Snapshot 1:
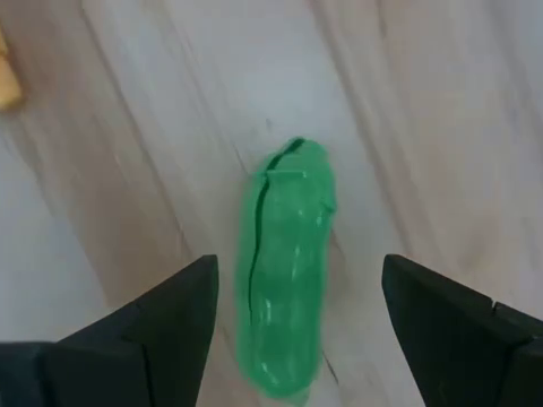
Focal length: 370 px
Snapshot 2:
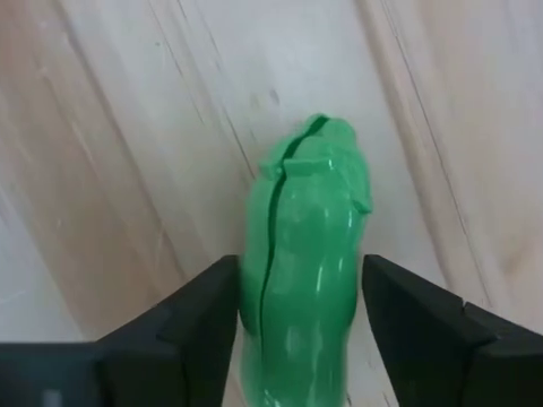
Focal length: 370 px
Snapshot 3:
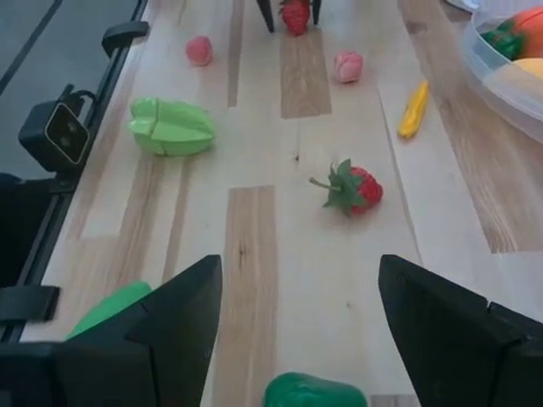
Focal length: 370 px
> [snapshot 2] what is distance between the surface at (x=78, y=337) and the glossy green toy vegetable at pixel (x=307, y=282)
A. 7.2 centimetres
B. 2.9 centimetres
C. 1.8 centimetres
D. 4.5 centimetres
A. 7.2 centimetres
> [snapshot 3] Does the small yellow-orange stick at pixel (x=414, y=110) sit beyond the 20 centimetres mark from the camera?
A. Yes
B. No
A. Yes
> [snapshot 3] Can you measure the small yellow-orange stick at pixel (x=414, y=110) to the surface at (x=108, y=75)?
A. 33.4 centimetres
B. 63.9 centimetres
A. 33.4 centimetres
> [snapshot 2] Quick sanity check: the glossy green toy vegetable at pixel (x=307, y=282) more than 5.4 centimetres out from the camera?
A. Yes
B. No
A. Yes
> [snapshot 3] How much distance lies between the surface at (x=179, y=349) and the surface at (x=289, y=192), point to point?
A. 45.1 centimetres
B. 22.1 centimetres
B. 22.1 centimetres
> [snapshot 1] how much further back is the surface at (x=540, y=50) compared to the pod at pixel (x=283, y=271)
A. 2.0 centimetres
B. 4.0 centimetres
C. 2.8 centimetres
B. 4.0 centimetres
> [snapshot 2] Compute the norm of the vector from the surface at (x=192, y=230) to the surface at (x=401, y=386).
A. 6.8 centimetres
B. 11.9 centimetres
A. 6.8 centimetres
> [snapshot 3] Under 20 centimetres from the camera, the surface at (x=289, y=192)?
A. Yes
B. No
B. No
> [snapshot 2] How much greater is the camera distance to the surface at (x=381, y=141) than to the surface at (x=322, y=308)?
2.8 centimetres
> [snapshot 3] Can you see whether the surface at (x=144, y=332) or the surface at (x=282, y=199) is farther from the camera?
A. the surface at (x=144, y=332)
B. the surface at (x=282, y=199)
B. the surface at (x=282, y=199)
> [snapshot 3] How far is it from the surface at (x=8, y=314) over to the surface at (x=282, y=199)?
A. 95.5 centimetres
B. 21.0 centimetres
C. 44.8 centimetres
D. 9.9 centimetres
B. 21.0 centimetres
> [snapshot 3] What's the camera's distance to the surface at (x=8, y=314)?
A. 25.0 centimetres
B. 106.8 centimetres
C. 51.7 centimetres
A. 25.0 centimetres
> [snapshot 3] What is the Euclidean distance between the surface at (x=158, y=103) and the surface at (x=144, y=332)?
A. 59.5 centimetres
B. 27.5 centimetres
B. 27.5 centimetres
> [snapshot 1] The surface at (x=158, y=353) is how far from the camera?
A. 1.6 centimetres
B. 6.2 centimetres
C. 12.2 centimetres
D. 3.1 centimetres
B. 6.2 centimetres
